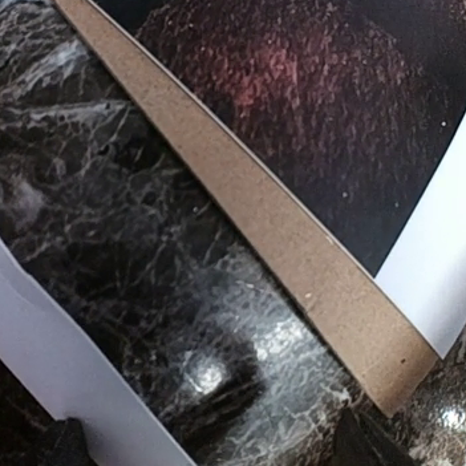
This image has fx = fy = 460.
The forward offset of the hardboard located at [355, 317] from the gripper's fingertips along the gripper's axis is 3.1 centimetres.
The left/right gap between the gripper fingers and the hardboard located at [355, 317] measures 3.9 centimetres right.
